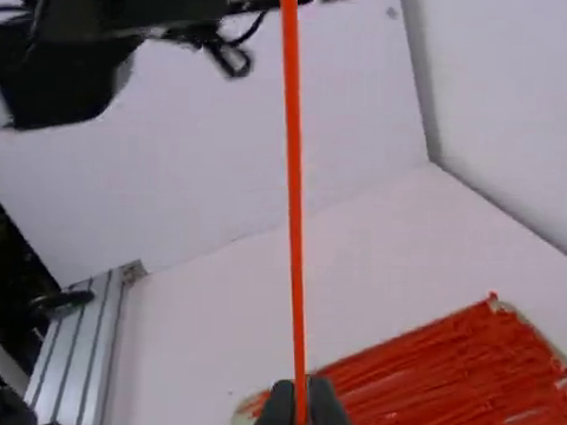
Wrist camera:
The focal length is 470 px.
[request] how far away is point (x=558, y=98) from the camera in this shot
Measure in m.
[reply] That's 0.567 m.
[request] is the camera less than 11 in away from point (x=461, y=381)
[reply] No.
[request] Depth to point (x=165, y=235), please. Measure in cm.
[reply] Around 89.0 cm.
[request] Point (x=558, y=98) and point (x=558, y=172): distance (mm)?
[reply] Roughly 103 mm.
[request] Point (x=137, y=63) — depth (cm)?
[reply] I'd say 75.5 cm.
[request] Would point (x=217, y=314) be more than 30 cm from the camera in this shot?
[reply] Yes.
